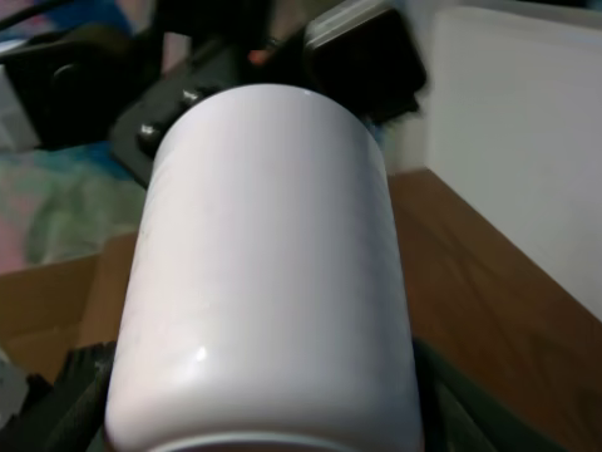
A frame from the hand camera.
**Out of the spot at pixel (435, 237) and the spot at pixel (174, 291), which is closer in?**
The spot at pixel (174, 291)

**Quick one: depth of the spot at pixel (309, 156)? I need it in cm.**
9.6 centimetres

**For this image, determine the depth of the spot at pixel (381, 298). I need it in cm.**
8.7 centimetres

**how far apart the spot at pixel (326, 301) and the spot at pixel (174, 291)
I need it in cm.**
3.0 centimetres

